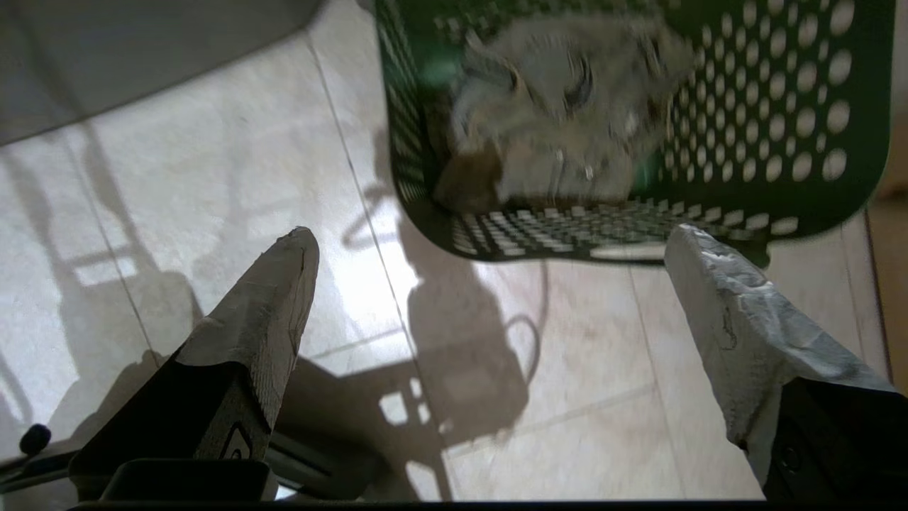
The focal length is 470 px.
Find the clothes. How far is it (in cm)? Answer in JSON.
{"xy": [560, 106], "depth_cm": 53.1}
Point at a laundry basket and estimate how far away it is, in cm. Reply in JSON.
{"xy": [781, 106], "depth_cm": 42.9}
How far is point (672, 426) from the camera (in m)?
0.686
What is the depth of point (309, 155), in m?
0.602
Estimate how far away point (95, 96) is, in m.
0.563
